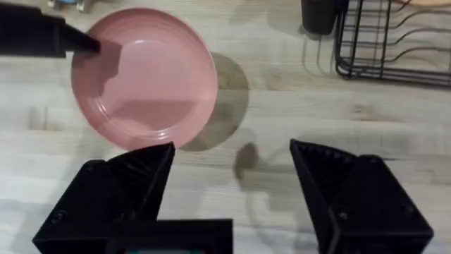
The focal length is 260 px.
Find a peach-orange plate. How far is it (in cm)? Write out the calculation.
Position in the image: (144, 84)
Opposite edges: (71, 83), (216, 73)
Span in the image = sqrt((216 - 71)^2 + (83 - 73)^2) = 145 px
Actual span: about 17.7 cm
Distance = focal length * actual span / span in the image = 260 * 17.7 / 145 = 31.7 cm
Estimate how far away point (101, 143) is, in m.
0.48
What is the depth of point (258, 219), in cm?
41.7
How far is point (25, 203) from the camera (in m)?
0.49
